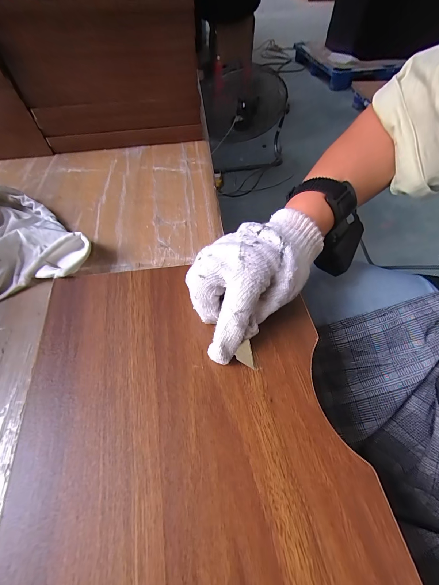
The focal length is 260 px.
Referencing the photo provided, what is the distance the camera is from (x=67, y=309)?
23.6 centimetres

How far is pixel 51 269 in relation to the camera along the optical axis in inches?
10.32

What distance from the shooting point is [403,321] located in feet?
0.971

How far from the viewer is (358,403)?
29.5cm

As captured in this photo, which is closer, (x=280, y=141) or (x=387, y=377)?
(x=387, y=377)

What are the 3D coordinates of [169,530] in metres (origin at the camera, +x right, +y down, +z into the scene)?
(-0.029, 0.141, 0.148)

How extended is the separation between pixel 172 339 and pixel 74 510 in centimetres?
12.3

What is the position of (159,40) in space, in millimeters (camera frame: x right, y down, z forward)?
(-77, -322, 349)

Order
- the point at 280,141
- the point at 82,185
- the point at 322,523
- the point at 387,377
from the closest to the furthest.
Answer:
1. the point at 322,523
2. the point at 387,377
3. the point at 82,185
4. the point at 280,141

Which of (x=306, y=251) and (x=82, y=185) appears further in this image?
(x=82, y=185)

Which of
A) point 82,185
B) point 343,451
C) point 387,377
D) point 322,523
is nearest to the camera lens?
point 322,523

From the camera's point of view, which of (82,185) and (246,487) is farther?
(82,185)

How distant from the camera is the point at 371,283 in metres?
0.321

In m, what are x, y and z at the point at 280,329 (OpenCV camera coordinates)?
(0.055, 0.034, 0.228)

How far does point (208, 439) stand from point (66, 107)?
0.474 meters

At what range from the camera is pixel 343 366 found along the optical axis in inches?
12.67

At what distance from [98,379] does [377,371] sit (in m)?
0.291

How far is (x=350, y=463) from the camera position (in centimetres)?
17.0

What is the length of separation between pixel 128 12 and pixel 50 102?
0.155 m

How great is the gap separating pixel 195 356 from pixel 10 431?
0.483ft

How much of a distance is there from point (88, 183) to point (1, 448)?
33.7 centimetres

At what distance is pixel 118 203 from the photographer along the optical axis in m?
0.350

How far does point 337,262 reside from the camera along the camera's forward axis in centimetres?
27.3
